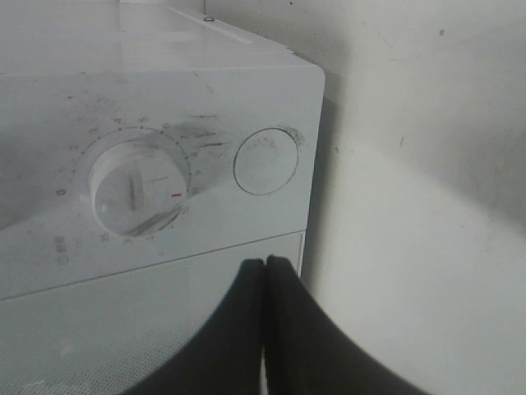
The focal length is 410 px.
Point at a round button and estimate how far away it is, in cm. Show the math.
Position in the image: (265, 160)
Opposite edges: (240, 187), (291, 136)
Span in pixels = √((291 − 240)² + (187 − 136)²) = 72 px
True span ≈ 3.5 cm
Distance from the camera = focal length × true span / span in pixels = 410 × 3.5 / 72 = 19.9 cm
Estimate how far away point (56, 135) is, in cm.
15.7
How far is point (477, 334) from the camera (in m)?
0.158
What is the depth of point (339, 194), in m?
0.230
